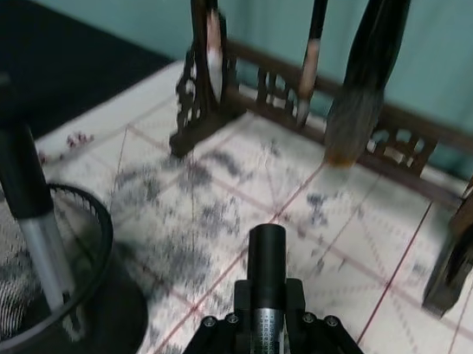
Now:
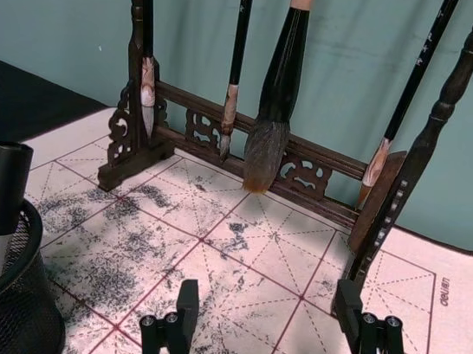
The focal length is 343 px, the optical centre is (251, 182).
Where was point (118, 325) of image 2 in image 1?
[196, 307]
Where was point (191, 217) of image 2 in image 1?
[266, 188]
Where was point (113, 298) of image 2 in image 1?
[189, 277]
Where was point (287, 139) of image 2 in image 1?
[380, 108]
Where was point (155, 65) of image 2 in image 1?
[221, 20]
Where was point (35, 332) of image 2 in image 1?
[118, 323]
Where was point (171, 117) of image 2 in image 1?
[241, 72]
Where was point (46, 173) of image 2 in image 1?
[121, 140]
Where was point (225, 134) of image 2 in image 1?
[304, 99]
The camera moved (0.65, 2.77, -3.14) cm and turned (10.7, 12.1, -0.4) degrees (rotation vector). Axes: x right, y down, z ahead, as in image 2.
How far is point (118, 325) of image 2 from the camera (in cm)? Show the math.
In image 1: (196, 307)
Lens distortion: small
With the camera's turn undone = (196, 307) rotated by (-10.7, -12.1, 0.4) degrees = (107, 396)
Parallax in y = 396 - 325 = 71 px
Pixels from centre = 396 - 182 = 214 px
Depth = (focal length · move down - pixels from centre · move ahead) / parallax = (343 · 2.77 - 214 · (-3.14)) / 71 = (950.11 - (-671.96)) / 71 = 1622.07 / 71 = 22.8 cm
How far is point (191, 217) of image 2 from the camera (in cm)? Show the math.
In image 1: (266, 188)
Lens distortion: small
With the camera's turn undone = (266, 188) rotated by (-10.7, -12.1, 0.4) degrees = (192, 254)
Parallax in y = 254 - 217 = 37 px
Pixels from centre = 254 - 182 = 72 px
Depth = (focal length · move down - pixels from centre · move ahead) / parallax = (343 · 2.77 - 72 · (-3.14)) / 37 = (950.11 - (-226.08)) / 37 = 1176.19 / 37 = 31.8 cm
